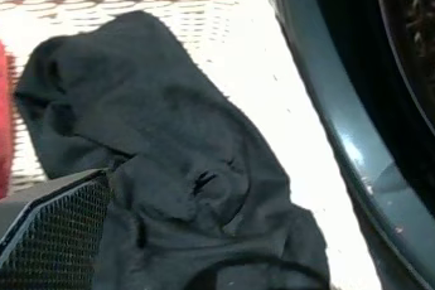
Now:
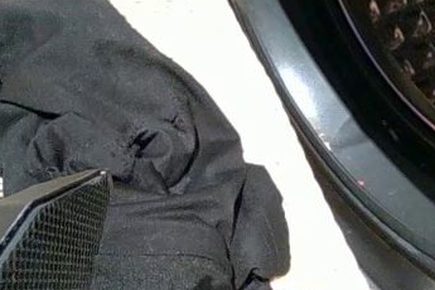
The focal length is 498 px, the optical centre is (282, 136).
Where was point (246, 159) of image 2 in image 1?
[293, 201]
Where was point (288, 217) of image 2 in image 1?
[329, 263]
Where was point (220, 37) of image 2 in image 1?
[276, 77]
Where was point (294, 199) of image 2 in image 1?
[338, 248]
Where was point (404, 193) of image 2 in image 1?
out of view
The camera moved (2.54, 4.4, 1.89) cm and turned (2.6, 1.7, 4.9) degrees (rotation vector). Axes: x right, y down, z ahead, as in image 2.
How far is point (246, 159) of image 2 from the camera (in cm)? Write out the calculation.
Same point in image 1: (293, 201)
Lens distortion: small
Without the rotation = (293, 201) rotated by (-2.6, -1.7, -4.9) degrees = (285, 224)
Shift in y = 224 - 159 = 65 px
Pixels from centre = 224 - 136 = 88 px
Depth = (focal length * move down - pixels from centre * move ahead) / shift = (498 * 4.4 - 88 * 1.89) / 65 = (2191.2 - 166.32) / 65 = 2024.88 / 65 = 31.2 cm
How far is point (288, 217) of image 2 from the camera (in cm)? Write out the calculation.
Same point in image 1: (329, 263)
Lens distortion: small
Without the rotation = (329, 263) rotated by (-2.6, -1.7, -4.9) degrees = (326, 283)
Shift in y = 283 - 217 = 66 px
Pixels from centre = 283 - 136 = 147 px
Depth = (focal length * move down - pixels from centre * move ahead) / shift = (498 * 4.4 - 147 * 1.89) / 66 = (2191.2 - 277.83) / 66 = 1913.37 / 66 = 29.0 cm
